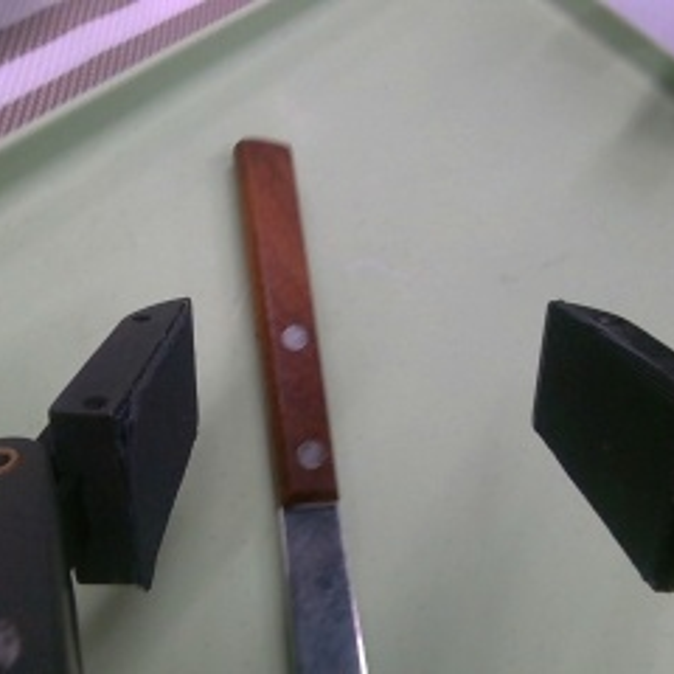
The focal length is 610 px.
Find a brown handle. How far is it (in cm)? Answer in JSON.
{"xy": [307, 484], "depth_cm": 13.1}
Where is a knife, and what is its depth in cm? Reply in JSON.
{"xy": [329, 641], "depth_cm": 12.1}
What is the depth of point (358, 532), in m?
0.136
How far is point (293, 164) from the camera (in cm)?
17.3
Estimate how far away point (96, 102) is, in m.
0.157
